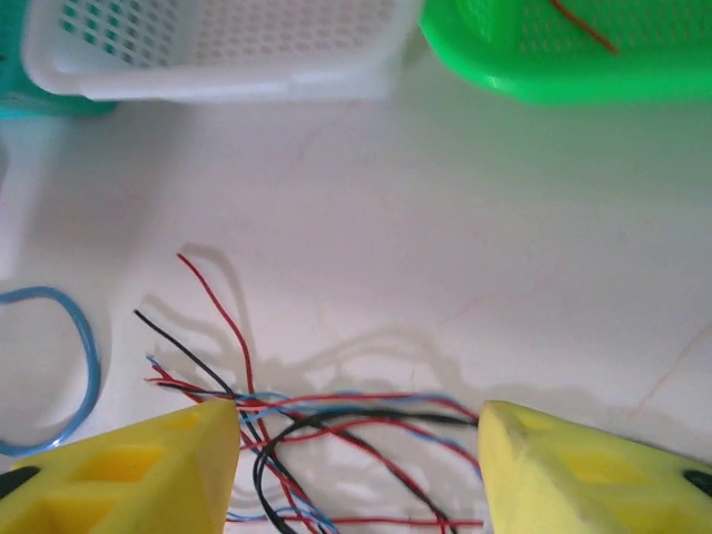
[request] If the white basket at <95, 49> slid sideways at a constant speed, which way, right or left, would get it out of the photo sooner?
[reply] Left
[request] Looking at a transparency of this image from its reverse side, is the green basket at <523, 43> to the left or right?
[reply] Left
